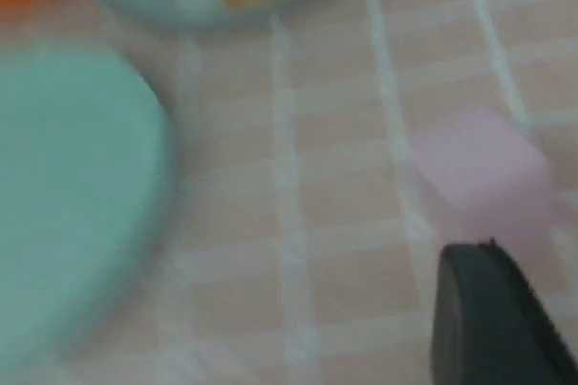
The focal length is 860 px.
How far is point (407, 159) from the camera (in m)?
0.352
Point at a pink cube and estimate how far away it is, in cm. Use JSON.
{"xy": [481, 167], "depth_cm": 28.9}
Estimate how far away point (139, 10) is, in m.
0.490
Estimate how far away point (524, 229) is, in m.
0.288
